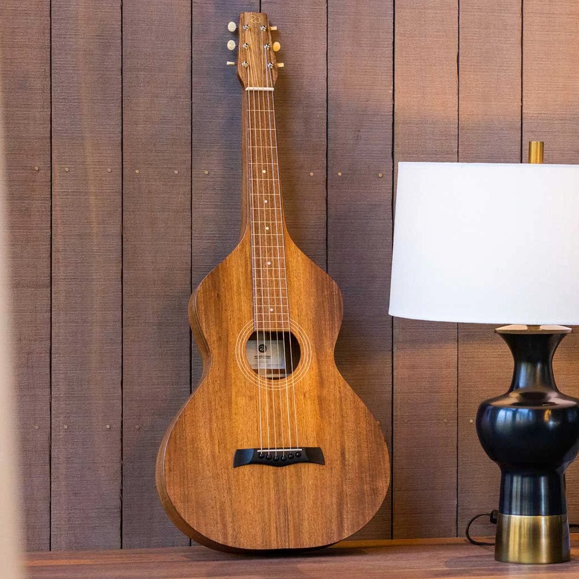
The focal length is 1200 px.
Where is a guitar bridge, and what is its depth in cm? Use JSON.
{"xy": [277, 457], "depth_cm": 197.6}
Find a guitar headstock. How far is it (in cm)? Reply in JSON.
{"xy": [255, 51], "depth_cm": 208.1}
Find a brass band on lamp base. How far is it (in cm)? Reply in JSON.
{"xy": [532, 539], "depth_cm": 192.8}
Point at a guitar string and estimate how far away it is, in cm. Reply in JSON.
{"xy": [267, 245], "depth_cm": 202.8}
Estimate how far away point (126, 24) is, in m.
2.110
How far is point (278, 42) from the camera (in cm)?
215.0
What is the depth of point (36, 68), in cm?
208.6
